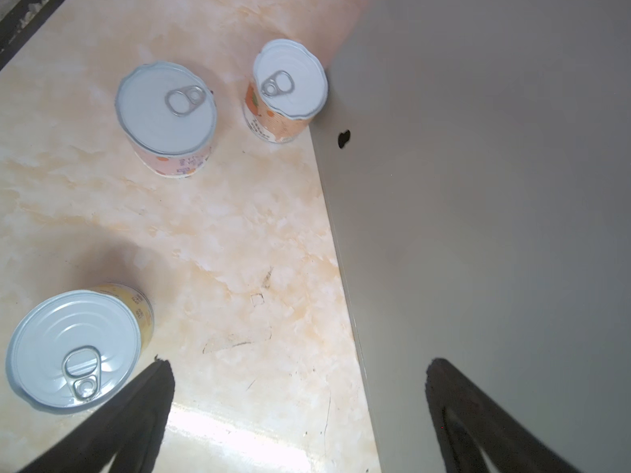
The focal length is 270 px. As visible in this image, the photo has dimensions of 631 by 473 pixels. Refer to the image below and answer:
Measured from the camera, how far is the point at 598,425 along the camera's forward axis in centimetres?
13.5

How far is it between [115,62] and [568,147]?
347 millimetres

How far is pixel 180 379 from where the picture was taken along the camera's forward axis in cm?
25.0

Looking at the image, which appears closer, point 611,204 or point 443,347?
point 611,204

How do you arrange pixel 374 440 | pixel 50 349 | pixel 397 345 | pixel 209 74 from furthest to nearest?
pixel 374 440 > pixel 209 74 > pixel 397 345 > pixel 50 349

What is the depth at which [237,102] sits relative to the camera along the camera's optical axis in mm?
290

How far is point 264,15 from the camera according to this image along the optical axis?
1.016 feet

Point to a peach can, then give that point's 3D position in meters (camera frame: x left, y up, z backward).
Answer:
(165, 115), at (0.121, 0.091, -0.204)

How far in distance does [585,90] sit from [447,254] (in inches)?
3.97

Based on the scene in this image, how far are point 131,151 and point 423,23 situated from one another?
10.20 inches

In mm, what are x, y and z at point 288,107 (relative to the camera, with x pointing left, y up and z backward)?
(27, 116, -251)

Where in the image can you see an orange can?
(285,92)

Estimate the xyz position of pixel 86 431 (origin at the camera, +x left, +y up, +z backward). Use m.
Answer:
(0.054, -0.043, -0.062)

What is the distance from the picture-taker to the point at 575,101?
11.6cm

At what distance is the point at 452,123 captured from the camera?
0.537ft

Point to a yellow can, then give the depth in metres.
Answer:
[78, 345], 0.174 metres

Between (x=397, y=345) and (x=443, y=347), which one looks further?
(x=397, y=345)

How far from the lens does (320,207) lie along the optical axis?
1.059 feet

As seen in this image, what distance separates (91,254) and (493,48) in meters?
0.32

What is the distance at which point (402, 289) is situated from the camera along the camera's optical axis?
0.23 metres
